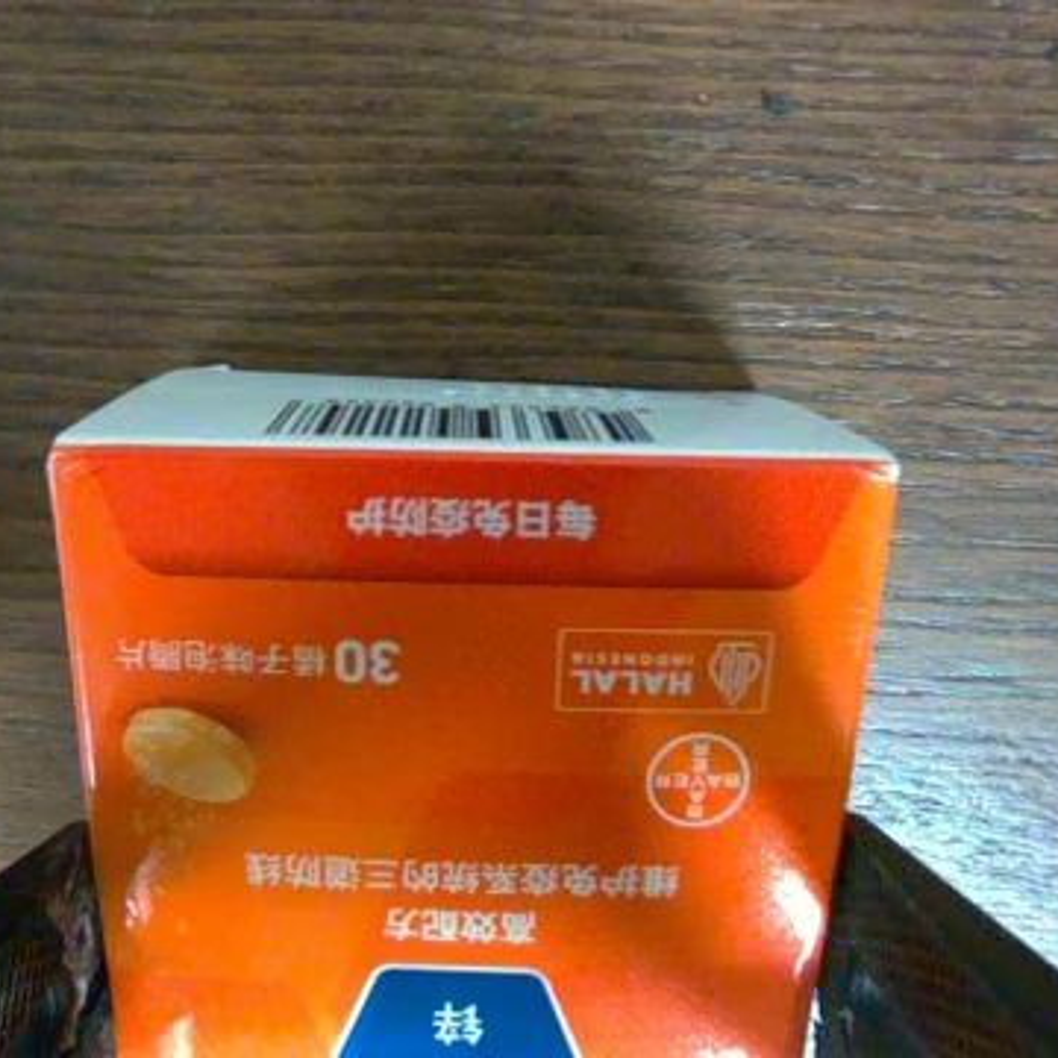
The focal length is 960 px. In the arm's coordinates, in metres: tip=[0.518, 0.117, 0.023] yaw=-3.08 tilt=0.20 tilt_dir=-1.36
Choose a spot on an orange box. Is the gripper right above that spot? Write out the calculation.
Orange box: at (477, 677)
Spot straight below the gripper: (421, 876)
Gap right in the image ~ 0.005 m
Gap up in the image ~ 0.026 m
Image right, in the arm's axes = (cos(yaw), sin(yaw)) = (cos(-3.08), sin(-3.08)) = (-0.998, -0.062)
Image up, in the arm's axes = (-sin(yaw), cos(yaw)) = (0.062, -0.998)
Move = gap right * image right + gap up * image up = 0.005 * (-0.998, -0.062) + 0.026 * (0.062, -0.998) = (-0.003, -0.026) m
New position = tip + move = (0.518, 0.117) + (-0.003, -0.026) = (0.515, 0.091) m
Length of the move = sqrt((-0.003)**2 + (-0.026)**2) = 0.026 m
Lined up (within 0.02 m)? 0.026 >= 0.02, so no
